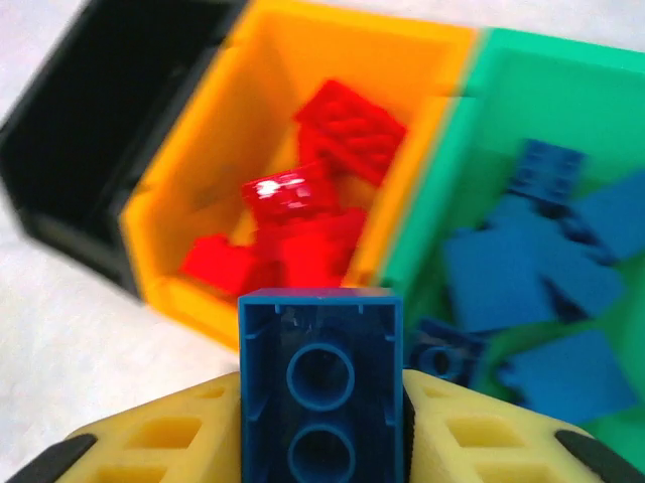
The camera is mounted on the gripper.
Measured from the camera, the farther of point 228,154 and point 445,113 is point 228,154.
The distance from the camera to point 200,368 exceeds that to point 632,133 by 68 mm.
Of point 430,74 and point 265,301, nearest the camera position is point 265,301.
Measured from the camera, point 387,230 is 154 mm away.
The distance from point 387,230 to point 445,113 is 57 mm.
